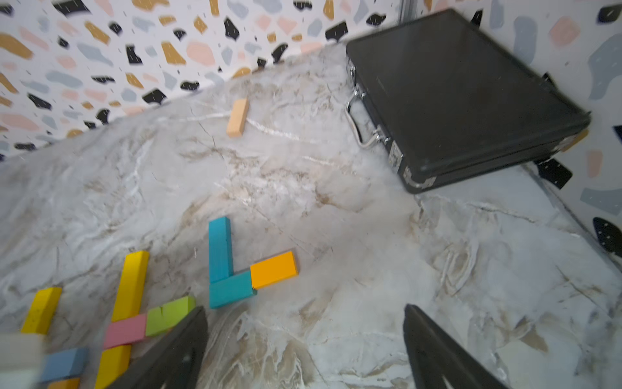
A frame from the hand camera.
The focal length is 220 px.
- What's the distance from my viewpoint to the short orange-yellow block at (275, 269)? Answer in mm.
- 287 mm
- Is the plain wooden block at (240, 106) or is the long teal block at (232, 289) the farther one from the camera?
- the plain wooden block
- Tell me how long the long teal block at (232, 289) is, end to end. Answer in mm.
- 59 mm
- Roughly how long would you say the short orange-yellow block at (275, 269) is? Answer in mm.
- 61 mm
